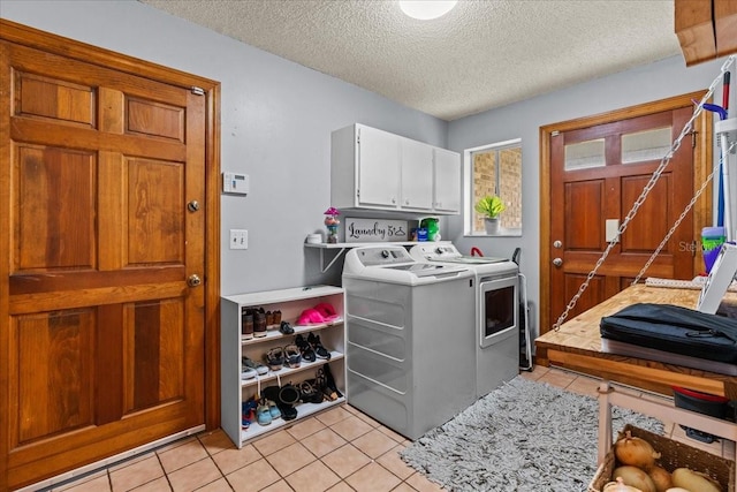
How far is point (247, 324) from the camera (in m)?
2.152
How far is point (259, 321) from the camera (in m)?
2.221
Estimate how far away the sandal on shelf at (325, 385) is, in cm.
258.0
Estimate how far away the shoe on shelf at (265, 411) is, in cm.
217.6
